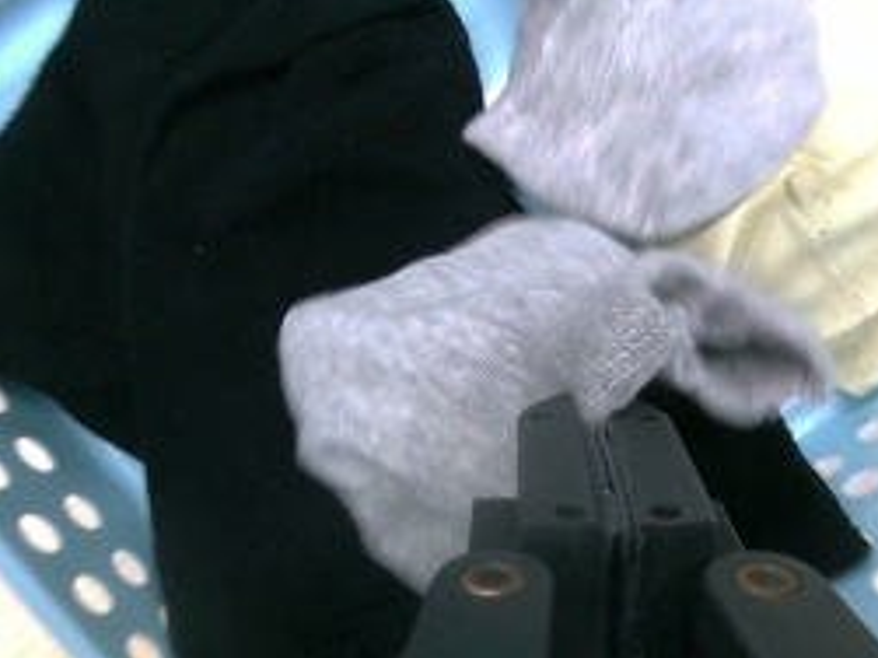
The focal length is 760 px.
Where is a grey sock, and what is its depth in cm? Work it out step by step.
Position in the image: (652, 117)
Opposite edges: (477, 115), (816, 115)
Size in pixels = 816 - 477 = 339 px
Real size ~ 7.6 cm
Depth = focal length * real size / size in pixels = 760 * 7.6 / 339 = 17.0 cm
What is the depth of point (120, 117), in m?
0.154
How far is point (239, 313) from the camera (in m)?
0.162
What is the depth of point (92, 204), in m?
0.153
